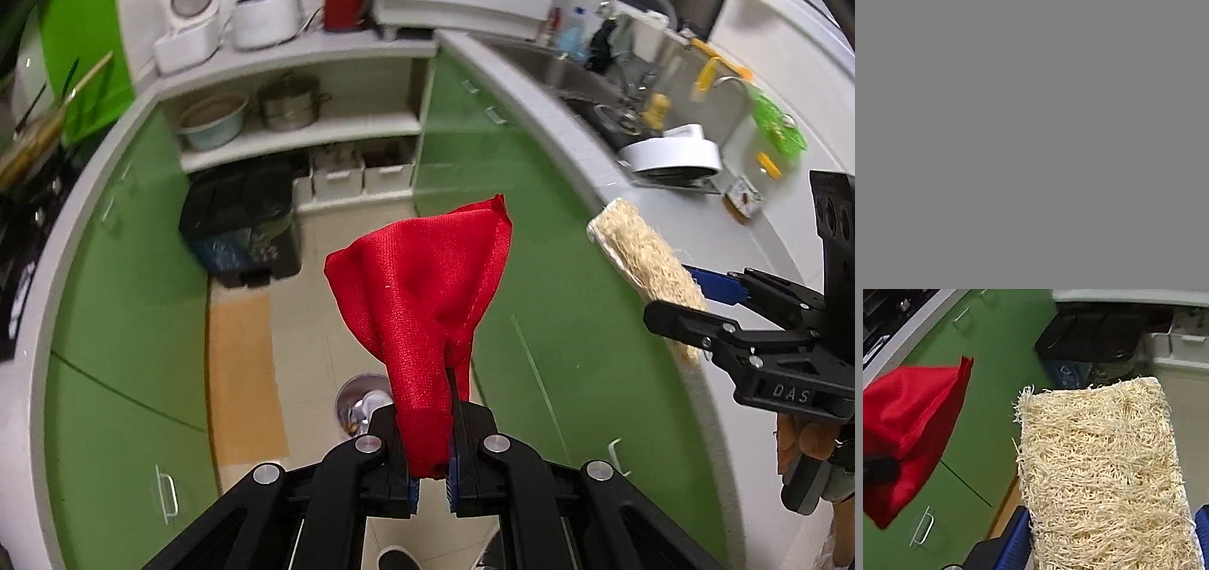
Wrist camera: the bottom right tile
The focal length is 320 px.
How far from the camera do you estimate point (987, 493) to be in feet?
3.863

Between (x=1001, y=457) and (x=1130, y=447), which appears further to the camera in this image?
(x=1001, y=457)

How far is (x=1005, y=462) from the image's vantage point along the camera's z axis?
4.121 feet

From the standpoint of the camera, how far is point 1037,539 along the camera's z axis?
0.360 ft

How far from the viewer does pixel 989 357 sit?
1.066 metres

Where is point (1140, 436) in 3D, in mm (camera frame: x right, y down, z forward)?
(39, 2, 114)

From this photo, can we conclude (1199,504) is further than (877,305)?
No

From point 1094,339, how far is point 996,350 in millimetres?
362

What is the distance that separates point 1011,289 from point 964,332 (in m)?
0.276

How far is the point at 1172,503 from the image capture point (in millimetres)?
99

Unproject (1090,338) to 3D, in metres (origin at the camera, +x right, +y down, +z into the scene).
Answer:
(0.196, -0.344, 1.154)

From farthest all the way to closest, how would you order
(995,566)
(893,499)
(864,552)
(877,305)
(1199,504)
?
1. (877,305)
2. (1199,504)
3. (864,552)
4. (893,499)
5. (995,566)

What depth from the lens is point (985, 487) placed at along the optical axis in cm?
116.7

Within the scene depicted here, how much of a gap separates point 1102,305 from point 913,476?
4.134 feet

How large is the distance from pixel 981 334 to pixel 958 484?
19.36 inches

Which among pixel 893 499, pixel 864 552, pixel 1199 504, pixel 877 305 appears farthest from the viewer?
pixel 877 305

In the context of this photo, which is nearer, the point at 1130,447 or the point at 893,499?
the point at 1130,447

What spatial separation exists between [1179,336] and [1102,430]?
126.5 cm

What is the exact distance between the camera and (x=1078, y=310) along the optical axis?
130.2 cm

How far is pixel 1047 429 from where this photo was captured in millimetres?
127

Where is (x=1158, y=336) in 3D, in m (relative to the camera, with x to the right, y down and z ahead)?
(0.506, -0.404, 1.246)

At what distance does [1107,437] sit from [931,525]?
93.8 centimetres

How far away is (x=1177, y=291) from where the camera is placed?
107.7cm
